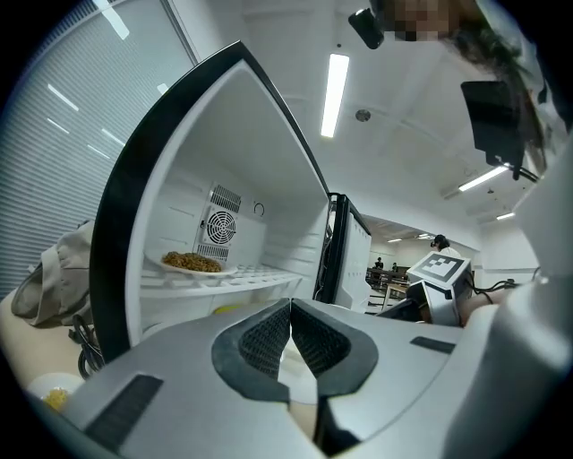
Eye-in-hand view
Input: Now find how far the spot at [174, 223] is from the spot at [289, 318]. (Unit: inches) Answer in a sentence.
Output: The distance from the spot at [289, 318] to the spot at [174, 223] is 10.6 inches.
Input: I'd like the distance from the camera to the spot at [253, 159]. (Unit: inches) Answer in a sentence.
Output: From where the picture was taken, the spot at [253, 159] is about 9.9 inches away.
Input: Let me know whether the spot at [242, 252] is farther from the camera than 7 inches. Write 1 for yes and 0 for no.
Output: 1
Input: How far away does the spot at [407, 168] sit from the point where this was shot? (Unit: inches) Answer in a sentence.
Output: The spot at [407, 168] appears at a camera distance of 89.7 inches.
